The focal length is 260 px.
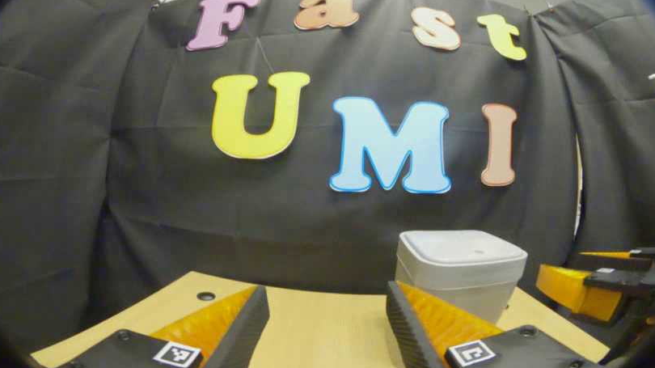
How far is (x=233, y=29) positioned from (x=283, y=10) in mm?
228

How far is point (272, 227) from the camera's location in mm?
838

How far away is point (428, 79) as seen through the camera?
81.3 centimetres

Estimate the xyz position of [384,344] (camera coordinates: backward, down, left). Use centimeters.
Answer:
(-51.5, 45.3, -14.2)

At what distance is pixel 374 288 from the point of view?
32.83 inches

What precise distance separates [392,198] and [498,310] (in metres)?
0.521

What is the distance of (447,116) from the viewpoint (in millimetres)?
806

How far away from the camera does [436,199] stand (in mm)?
816

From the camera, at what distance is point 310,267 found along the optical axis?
2.752ft

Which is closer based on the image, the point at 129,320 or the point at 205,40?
the point at 129,320

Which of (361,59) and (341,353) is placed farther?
(361,59)

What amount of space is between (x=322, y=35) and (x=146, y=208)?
102.9cm

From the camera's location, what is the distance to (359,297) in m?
0.798

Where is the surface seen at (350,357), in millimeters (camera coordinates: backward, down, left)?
(-465, 451, -54)

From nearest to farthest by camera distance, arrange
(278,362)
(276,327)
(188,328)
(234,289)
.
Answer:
(188,328), (278,362), (276,327), (234,289)

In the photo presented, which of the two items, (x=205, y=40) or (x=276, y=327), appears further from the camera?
(x=205, y=40)

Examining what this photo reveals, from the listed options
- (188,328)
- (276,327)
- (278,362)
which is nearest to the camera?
(188,328)

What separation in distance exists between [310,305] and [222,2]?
57.04 inches

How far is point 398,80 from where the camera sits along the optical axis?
2.656 ft

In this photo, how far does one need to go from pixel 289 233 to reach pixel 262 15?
0.998 metres

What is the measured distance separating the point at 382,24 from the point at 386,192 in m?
0.727

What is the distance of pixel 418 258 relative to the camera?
0.405 m

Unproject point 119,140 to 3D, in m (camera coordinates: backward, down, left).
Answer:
(-0.837, -0.210, 0.898)
